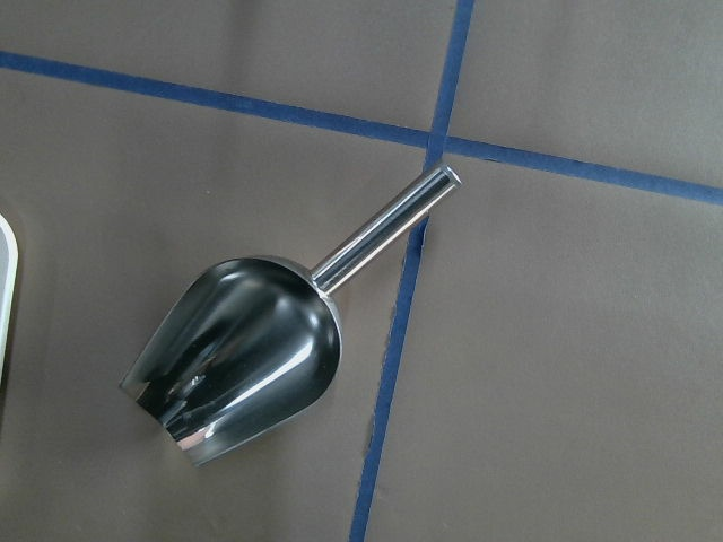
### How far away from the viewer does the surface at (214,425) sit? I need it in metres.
0.321 m from the camera.

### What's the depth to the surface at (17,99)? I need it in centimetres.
Estimated at 32.1 cm.

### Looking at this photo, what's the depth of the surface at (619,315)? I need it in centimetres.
About 33.3 cm from the camera.

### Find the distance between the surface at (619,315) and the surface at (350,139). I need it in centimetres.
20.4 cm

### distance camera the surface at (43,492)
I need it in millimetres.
346 mm.

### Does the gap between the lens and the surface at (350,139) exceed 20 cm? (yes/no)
yes

